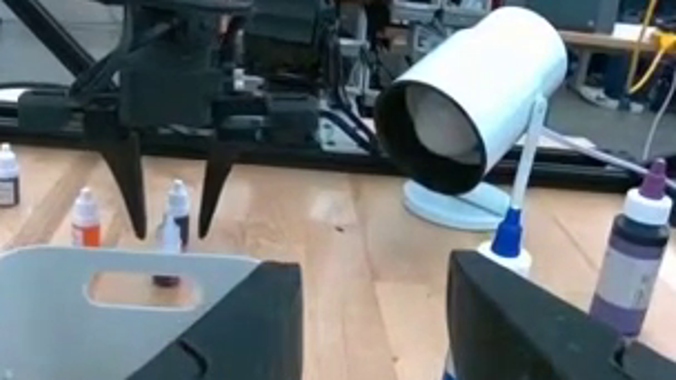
I'm wondering how far the surface at (425, 190) is from the orange bottle at pixel (85, 216).

~10.6 in.

Depth of the orange bottle at pixel (85, 216) from the viewer?

~19.2 in.

From the surface at (76, 354), how far is the surface at (279, 3)?

~14.1 in.

Which of the surface at (127, 196) and the surface at (76, 354) is at the front, depth-wise?

The surface at (76, 354).

Along the viewing direction, how far away is the surface at (508, 261)?

~14.2 in.

Where along the depth axis is the surface at (581, 332), counting from the camera?

~3.1 in.

Please estimate how far the surface at (508, 261) lies from the surface at (25, 285).

~9.2 in.

Any idea how far the surface at (581, 332) is from the surface at (127, 196)?

~16.0 in.

